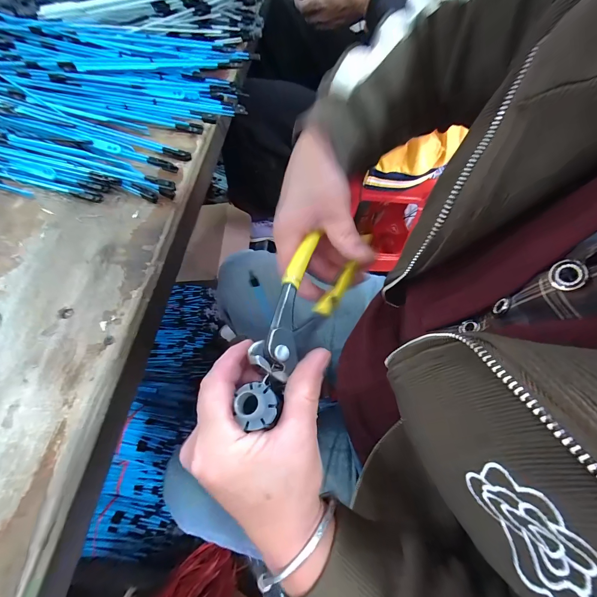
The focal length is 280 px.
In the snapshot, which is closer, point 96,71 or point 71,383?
point 71,383

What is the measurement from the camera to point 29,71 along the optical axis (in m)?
0.388

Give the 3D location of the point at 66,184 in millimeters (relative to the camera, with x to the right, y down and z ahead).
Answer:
(-264, -130, 333)

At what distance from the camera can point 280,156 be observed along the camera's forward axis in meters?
0.661

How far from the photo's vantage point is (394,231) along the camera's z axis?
1040 millimetres

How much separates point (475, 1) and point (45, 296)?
1.399ft

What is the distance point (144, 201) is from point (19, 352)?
0.608ft

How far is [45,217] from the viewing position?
12.38 inches

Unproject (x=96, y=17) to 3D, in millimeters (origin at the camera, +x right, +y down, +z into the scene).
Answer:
(-296, -411, 428)

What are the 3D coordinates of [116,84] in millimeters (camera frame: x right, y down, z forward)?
(-244, -286, 391)

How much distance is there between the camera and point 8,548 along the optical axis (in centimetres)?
18.5

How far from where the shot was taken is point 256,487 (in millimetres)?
143

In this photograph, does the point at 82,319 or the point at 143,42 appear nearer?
the point at 82,319

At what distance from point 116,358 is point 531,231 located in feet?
1.008

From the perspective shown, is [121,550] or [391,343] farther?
[121,550]

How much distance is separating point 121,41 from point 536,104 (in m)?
0.555

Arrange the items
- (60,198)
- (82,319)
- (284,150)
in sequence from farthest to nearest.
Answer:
(284,150) > (60,198) > (82,319)

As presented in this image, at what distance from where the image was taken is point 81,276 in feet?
0.928

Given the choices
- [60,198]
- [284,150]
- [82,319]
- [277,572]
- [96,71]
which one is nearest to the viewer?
[277,572]

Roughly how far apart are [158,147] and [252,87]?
0.338 m

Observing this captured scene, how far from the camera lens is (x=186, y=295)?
0.784 m

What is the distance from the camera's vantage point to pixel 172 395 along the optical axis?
773mm

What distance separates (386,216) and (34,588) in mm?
1127
